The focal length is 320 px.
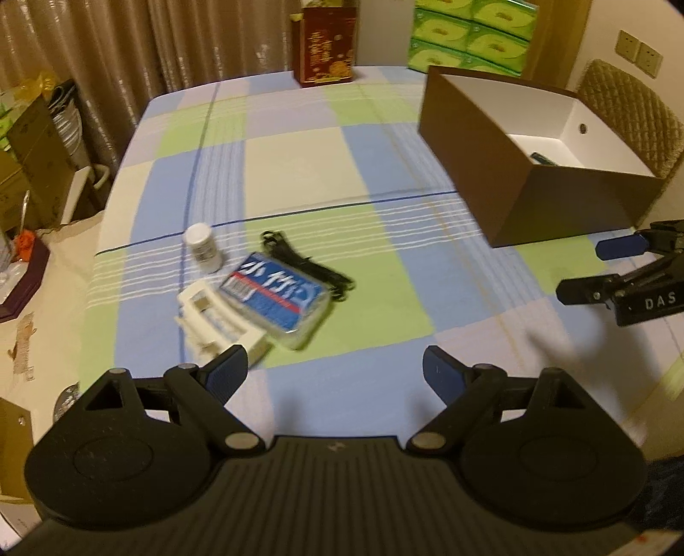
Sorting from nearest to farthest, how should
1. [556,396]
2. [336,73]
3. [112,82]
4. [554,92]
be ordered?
1. [556,396]
2. [554,92]
3. [336,73]
4. [112,82]

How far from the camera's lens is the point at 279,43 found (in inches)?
45.86

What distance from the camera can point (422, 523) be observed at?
0.039 meters

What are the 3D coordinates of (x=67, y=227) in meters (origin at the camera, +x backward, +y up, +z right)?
(-0.693, 0.138, -0.801)

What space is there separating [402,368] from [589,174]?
0.903ft

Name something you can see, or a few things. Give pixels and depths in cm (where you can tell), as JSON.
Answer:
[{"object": "red gift box", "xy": [324, 47], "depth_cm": 47.5}, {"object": "blue tissue pack", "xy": [278, 300], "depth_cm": 24.8}, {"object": "small white bottle", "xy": [202, 248], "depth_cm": 27.0}, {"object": "brown box", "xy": [513, 170], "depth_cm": 25.7}, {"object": "quilted chair", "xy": [633, 111]}, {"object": "black cable", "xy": [307, 268]}]

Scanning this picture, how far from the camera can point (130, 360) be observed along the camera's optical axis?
239mm

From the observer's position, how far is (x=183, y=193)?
1.188 feet

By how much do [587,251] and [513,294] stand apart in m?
0.168

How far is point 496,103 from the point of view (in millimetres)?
416

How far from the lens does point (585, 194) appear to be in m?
0.268

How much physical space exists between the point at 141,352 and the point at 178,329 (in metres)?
0.043

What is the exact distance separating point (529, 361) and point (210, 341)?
0.276 meters

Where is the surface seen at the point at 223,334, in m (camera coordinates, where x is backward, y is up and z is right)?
(-0.243, -0.049, -0.091)

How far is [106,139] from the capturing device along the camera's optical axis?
1.166 metres

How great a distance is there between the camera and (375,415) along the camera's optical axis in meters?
0.224

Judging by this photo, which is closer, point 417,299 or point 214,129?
point 417,299

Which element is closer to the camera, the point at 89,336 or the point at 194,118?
the point at 89,336
